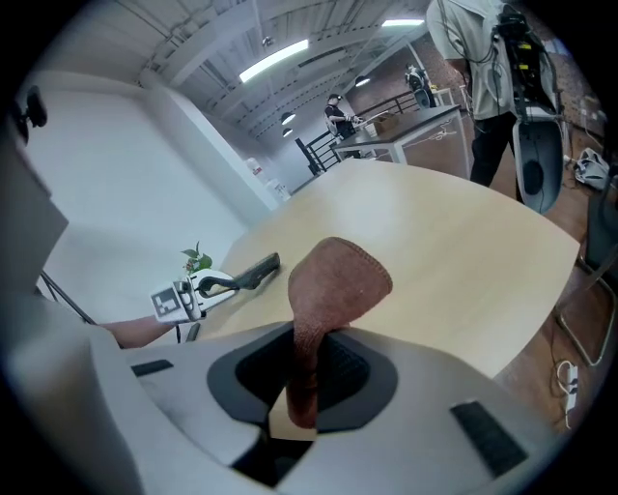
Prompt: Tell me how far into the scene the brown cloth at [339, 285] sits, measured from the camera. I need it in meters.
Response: About 0.09 metres.

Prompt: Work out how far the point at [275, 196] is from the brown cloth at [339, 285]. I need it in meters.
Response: About 2.16 metres.

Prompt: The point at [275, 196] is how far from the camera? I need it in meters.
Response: Approximately 2.05 metres.

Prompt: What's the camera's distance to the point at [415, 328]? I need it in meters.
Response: Approximately 0.14 metres.

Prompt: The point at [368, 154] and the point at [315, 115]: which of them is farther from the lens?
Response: The point at [315, 115].

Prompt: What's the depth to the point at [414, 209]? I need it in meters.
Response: About 0.26 metres.

